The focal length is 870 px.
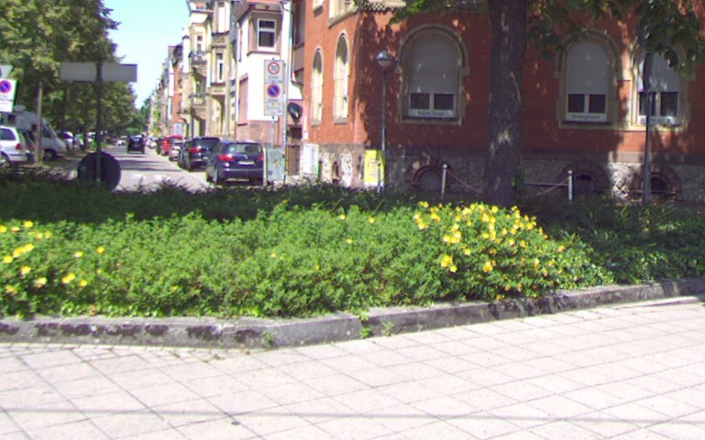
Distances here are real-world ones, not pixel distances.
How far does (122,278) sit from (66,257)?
1.59 ft

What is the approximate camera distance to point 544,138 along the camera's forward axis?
24.6 m

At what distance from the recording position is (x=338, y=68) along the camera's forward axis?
2783 centimetres

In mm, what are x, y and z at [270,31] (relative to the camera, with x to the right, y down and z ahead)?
(-5282, -11856, 56442)

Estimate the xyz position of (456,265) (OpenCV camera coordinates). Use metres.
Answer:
(0.82, 0.34, 6.76)

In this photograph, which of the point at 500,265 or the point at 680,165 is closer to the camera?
the point at 500,265

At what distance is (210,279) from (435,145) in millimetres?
19386

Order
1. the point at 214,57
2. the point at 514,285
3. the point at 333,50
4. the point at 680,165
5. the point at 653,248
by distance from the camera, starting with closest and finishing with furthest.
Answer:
the point at 514,285
the point at 653,248
the point at 680,165
the point at 333,50
the point at 214,57

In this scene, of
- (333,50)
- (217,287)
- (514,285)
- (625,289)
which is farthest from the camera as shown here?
(333,50)

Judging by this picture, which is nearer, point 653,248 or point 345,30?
point 653,248

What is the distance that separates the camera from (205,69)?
247 ft

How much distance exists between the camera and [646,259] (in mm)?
8463

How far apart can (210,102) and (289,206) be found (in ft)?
220

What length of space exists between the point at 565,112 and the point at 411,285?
19.2 metres

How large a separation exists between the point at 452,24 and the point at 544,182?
16.8 feet

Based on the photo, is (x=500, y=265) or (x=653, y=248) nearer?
(x=500, y=265)

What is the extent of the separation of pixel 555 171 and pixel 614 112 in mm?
2351

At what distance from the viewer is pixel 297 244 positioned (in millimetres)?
7049

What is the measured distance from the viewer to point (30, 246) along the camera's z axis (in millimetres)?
5842

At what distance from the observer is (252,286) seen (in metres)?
6.01

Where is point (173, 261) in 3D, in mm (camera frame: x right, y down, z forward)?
(-1194, 261, 6004)

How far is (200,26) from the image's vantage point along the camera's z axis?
78.7m

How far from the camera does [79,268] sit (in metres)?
6.13
